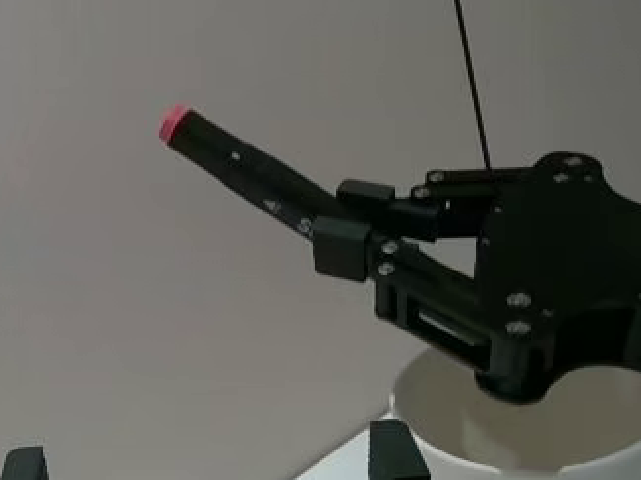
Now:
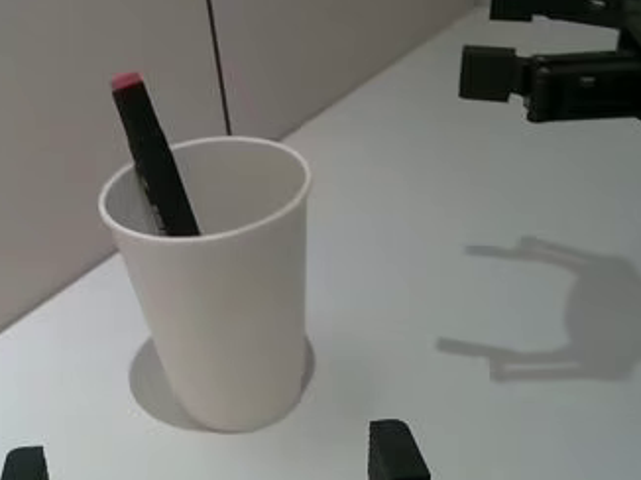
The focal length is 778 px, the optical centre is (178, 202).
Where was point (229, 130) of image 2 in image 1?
hidden
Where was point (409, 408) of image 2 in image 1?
out of view
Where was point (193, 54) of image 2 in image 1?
hidden
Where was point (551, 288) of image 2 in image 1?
out of view
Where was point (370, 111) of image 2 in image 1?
out of view
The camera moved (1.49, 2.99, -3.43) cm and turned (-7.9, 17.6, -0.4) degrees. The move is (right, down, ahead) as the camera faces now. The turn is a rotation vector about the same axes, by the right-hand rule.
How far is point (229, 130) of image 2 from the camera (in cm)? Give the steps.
Match in image 1: hidden, so can't triangulate
Estimated depth ≈ 56.6 cm
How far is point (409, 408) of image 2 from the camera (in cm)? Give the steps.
Match in image 1: out of view, so can't triangulate
Estimated depth ≈ 35.4 cm
